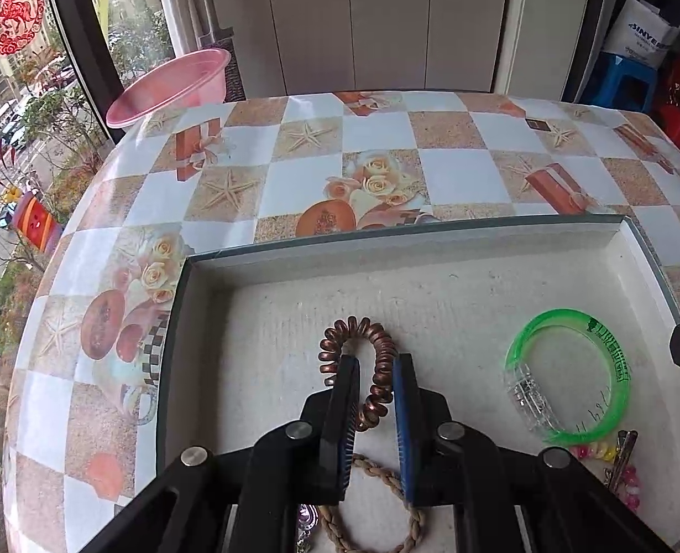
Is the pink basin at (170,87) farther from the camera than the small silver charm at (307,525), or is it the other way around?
the pink basin
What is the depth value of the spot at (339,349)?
16.9 centimetres
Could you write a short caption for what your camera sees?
A robot gripper reaches for a brown coiled hair tie in a shallow box of small accessories.
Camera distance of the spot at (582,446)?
12.4 centimetres
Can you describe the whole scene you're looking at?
My black gripper jaws are reaching into a shallow, pale box with a dark rim, on either side of a brown coiled hair tie. A braided loop, a clear green ring-shaped band and some colourful beads are also in the box. The box sits on a table with a patterned cloth, with a pink basin and a window beyond it.
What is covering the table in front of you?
A checked tablecloth printed with roses and starfish.
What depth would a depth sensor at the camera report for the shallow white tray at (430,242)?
18.9 centimetres
